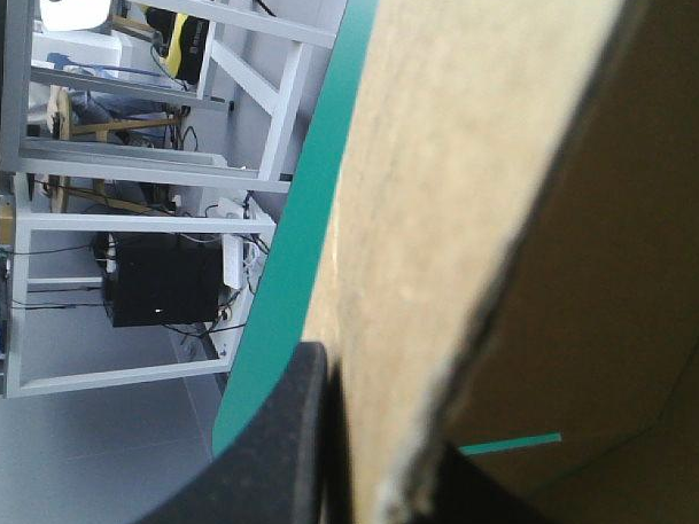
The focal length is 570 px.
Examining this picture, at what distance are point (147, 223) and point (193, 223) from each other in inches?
6.66

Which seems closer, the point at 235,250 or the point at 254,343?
the point at 254,343

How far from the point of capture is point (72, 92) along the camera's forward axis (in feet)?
10.487

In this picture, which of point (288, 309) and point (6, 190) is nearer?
point (288, 309)

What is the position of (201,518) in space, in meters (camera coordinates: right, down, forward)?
(-0.016, 0.027, 0.062)

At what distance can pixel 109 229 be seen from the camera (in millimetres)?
1944

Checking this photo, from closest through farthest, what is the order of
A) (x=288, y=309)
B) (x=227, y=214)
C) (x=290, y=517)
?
(x=290, y=517), (x=288, y=309), (x=227, y=214)

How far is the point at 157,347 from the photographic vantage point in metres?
2.890

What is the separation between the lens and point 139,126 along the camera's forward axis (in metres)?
3.354

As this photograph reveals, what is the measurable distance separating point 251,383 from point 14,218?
1.468 metres

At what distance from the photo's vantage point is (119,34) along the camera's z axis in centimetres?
354.9

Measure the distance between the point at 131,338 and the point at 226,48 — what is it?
1521 mm

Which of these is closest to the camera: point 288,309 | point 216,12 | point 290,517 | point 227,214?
point 290,517

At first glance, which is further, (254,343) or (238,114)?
(238,114)

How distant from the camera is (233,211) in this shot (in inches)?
94.82

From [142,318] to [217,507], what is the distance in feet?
7.923

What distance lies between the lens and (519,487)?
0.217 meters

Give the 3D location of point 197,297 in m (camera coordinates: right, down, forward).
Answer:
(-0.643, 0.151, 2.408)

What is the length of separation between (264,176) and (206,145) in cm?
118.4

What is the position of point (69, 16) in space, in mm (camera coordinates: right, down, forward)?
(-1556, -1368, 3092)

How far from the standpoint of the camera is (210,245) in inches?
91.66

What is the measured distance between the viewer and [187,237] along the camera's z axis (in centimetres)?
227.0

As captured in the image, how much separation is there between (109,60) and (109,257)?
1.886 meters
